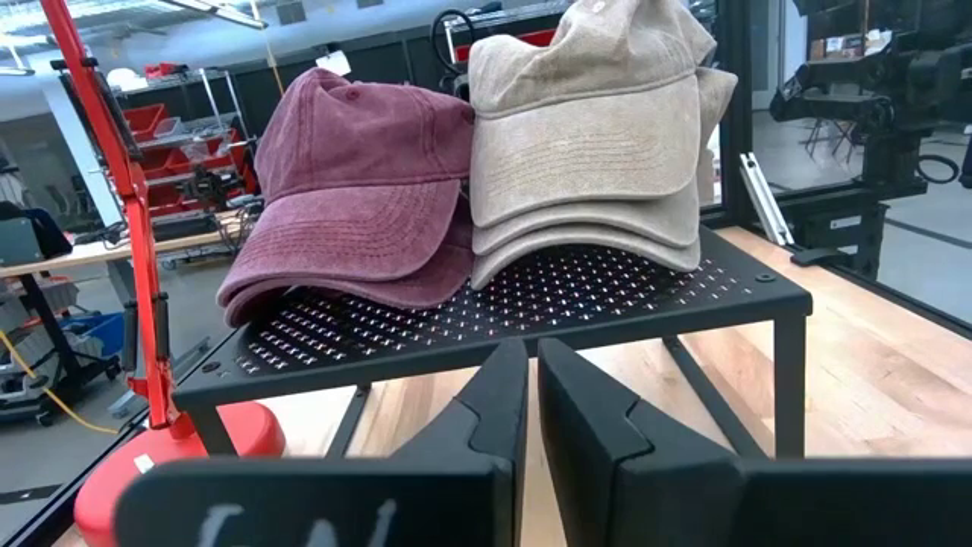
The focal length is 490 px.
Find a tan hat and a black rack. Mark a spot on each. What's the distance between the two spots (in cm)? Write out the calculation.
Tan hat: at (585, 104), depth ≈ 28.3 cm
Black rack: at (585, 295), depth ≈ 27.1 cm
Offset across the image ≈ 11.0 cm
Depth offset = 28.3 - 27.1 = 1.2 cm
Distance = √(offset across the image² + depth offset²) = √(11.0² + 1.2²) = 11.1 cm
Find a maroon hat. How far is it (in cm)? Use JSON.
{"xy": [366, 145], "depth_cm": 30.4}
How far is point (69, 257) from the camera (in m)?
2.103
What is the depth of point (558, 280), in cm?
29.4
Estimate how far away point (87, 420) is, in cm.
237.6
